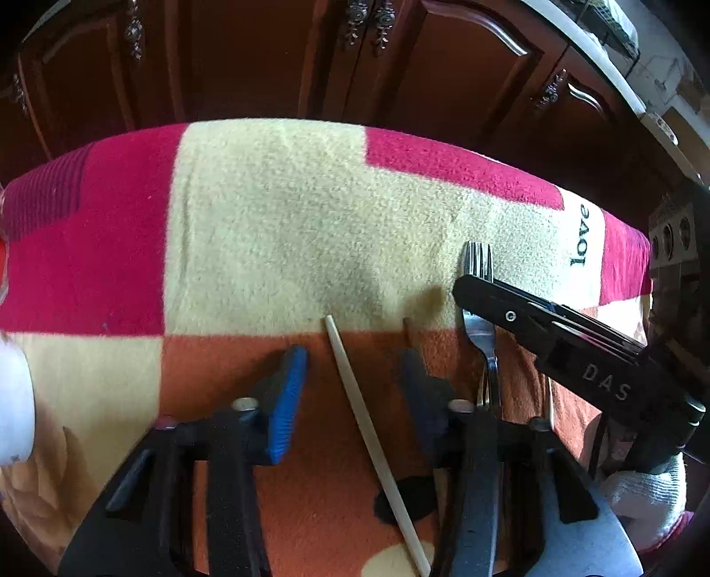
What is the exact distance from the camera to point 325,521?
0.092m

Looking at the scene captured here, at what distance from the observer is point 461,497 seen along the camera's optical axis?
1.74 inches

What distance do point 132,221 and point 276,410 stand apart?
0.377ft

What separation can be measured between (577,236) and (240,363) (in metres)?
0.258

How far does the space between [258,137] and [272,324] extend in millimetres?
90

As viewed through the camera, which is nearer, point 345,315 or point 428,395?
point 428,395

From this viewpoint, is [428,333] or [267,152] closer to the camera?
[267,152]

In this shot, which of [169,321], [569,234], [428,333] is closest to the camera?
[169,321]

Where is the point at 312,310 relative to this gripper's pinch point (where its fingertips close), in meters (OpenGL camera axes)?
(-0.018, 0.025, 0.001)

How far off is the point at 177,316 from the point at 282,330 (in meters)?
0.053

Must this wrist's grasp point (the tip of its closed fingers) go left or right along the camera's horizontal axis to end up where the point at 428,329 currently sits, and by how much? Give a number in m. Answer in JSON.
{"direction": "right", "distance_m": 0.042}

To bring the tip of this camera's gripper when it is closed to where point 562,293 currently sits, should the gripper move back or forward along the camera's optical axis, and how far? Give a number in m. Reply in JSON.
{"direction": "forward", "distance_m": 0.042}

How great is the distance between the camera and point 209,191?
0.109 meters

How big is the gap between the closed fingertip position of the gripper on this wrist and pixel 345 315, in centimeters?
2.3

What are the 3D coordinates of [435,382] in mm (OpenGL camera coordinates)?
(31, -33, -91)

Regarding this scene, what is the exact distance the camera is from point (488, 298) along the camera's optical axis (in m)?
0.124

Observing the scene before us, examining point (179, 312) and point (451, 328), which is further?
point (451, 328)

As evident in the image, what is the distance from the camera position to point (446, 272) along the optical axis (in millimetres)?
148

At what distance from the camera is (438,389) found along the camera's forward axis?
87 millimetres

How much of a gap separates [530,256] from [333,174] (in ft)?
0.466

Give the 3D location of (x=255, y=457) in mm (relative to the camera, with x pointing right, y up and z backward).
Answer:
(-27, -47, -63)

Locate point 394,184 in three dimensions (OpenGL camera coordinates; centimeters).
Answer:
(2.2, 5.3, -12.9)

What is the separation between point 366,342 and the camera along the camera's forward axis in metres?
0.134

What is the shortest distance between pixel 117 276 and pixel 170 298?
0.119 ft

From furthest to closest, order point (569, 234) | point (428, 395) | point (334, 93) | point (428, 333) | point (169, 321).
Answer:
point (334, 93)
point (569, 234)
point (428, 333)
point (169, 321)
point (428, 395)

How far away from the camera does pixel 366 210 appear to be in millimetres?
128

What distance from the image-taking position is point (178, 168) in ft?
0.338
